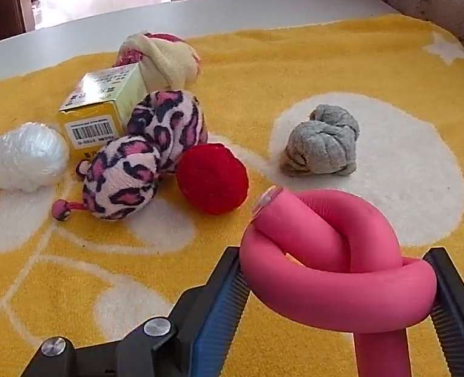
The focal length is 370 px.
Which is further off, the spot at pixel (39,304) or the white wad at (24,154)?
the white wad at (24,154)
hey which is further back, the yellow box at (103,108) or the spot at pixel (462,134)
the spot at pixel (462,134)
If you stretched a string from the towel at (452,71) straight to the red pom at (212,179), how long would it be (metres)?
about 0.298 meters
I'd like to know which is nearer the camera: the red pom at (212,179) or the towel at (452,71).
the red pom
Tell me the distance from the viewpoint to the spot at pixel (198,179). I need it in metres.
about 0.195 meters
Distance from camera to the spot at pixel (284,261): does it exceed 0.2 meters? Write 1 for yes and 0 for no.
0
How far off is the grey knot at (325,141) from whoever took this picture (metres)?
about 0.205 meters
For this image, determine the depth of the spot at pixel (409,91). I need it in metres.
about 0.301 meters
